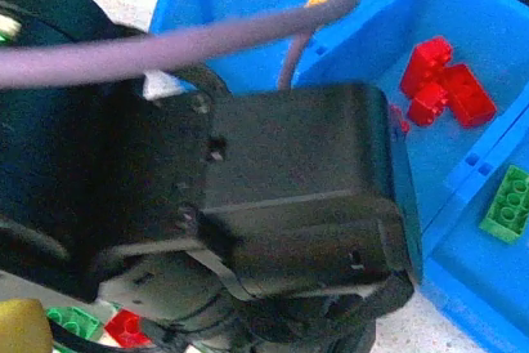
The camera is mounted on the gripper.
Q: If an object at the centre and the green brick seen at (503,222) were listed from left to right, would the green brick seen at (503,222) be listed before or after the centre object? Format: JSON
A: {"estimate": "after"}
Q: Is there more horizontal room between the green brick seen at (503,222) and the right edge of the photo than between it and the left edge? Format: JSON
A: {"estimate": "no"}
